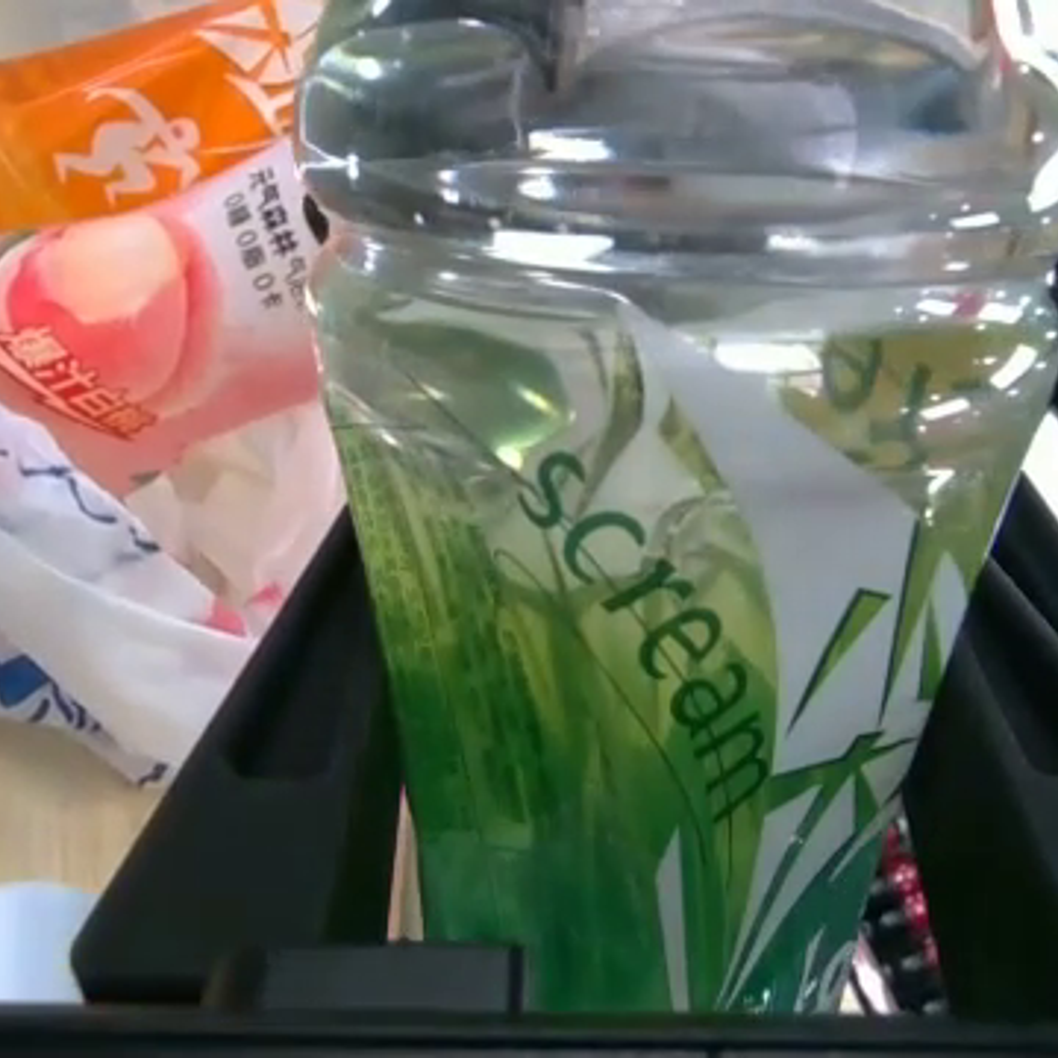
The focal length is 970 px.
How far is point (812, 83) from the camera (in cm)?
7.0
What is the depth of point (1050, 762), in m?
0.087
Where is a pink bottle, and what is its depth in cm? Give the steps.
Pixel: (121, 318)
Opposite edges: (110, 217), (187, 449)
Size in the image = sqrt((187 - 110)^2 + (449 - 217)^2) = 244 px
Actual size: about 5.5 cm
Depth = focal length * actual size / size in the image = 970 * 5.5 / 244 = 21.9 cm
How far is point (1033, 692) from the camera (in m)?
0.093
